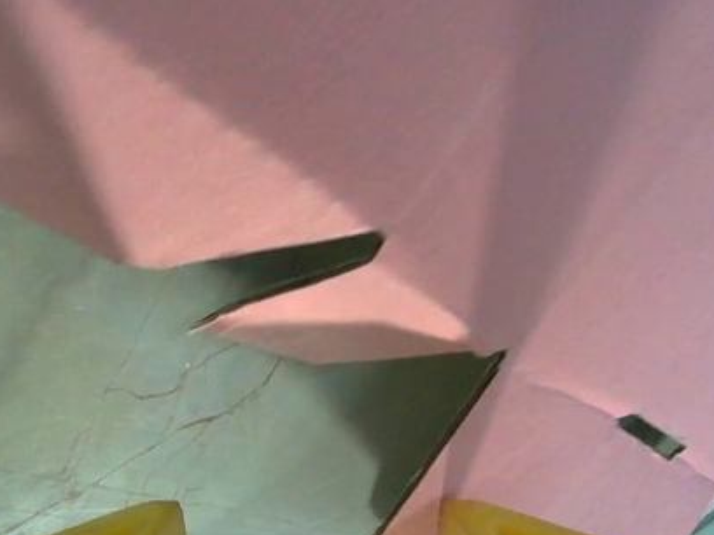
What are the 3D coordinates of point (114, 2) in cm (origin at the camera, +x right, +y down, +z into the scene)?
(-2.4, -2.6, 6.7)

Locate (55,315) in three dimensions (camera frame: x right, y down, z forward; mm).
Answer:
(-38, 6, 83)

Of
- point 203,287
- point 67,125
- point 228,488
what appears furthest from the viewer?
point 228,488

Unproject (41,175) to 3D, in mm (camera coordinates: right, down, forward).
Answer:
(-35, -10, 73)

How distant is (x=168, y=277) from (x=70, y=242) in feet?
0.044

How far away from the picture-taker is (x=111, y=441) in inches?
3.79

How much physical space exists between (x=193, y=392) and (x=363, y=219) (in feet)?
0.117

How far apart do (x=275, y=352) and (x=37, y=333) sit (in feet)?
0.107

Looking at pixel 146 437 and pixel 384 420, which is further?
pixel 384 420

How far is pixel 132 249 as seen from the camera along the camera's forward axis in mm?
81

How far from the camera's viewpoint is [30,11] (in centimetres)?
6.3

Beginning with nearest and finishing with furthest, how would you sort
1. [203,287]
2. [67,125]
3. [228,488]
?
1. [67,125]
2. [203,287]
3. [228,488]

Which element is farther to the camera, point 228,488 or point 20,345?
point 228,488

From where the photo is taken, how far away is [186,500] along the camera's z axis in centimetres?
10.9

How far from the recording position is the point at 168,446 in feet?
0.333

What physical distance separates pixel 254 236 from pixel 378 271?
0.75 inches

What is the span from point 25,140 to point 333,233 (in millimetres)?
39

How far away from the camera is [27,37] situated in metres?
0.064

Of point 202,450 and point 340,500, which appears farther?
point 340,500

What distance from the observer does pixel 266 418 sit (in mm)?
109

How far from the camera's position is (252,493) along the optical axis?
0.115 m

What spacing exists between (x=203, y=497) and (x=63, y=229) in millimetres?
54

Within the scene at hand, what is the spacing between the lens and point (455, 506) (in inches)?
3.49
